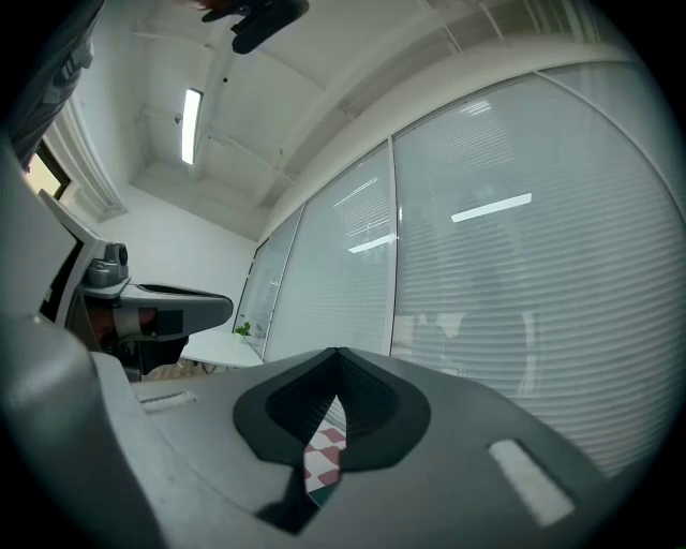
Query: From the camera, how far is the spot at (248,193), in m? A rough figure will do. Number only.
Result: 2.78
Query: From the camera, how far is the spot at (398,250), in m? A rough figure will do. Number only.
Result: 0.59
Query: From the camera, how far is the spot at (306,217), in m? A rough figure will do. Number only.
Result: 1.40
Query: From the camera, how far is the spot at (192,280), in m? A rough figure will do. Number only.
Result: 2.05
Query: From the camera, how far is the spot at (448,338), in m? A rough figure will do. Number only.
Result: 0.37
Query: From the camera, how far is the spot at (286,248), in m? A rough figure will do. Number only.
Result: 1.50
